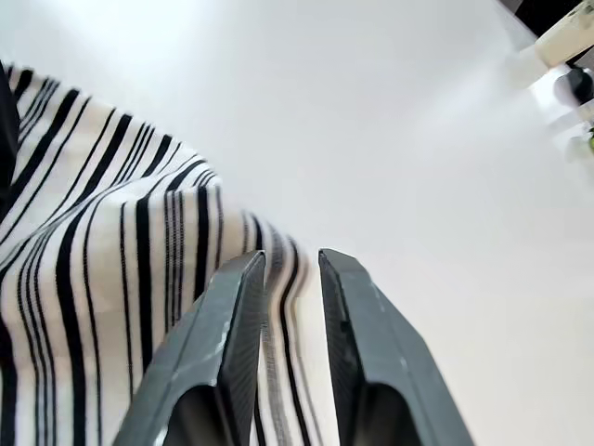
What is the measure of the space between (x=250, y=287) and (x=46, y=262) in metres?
0.078

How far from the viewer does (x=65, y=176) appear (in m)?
0.120

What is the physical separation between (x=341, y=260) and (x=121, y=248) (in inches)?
3.28

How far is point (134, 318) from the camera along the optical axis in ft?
0.359

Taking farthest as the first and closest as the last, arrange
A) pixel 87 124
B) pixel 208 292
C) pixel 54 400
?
1. pixel 87 124
2. pixel 54 400
3. pixel 208 292

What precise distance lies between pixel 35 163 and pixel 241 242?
93 millimetres

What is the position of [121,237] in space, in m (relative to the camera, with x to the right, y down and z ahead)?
(-0.067, 0.000, 0.107)

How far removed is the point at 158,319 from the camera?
0.370ft

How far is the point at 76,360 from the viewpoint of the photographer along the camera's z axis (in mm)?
101

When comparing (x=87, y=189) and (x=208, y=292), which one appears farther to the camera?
(x=87, y=189)

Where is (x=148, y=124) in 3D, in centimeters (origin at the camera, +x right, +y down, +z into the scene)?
(-7.5, -5.8, 14.5)

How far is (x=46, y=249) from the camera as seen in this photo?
10.0 cm

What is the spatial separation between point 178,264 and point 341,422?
0.082 metres

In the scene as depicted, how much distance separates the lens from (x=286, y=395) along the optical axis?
0.407 feet

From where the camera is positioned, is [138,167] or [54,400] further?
[138,167]

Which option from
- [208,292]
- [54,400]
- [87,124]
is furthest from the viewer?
[87,124]

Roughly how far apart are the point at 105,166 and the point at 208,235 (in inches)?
2.38

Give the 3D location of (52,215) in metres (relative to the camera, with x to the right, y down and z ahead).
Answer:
(-0.096, -0.009, 0.110)

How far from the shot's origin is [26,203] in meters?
0.109

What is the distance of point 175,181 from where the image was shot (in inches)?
5.11

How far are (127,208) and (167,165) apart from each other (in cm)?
3.7

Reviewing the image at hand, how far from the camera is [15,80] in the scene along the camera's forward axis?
0.124 metres
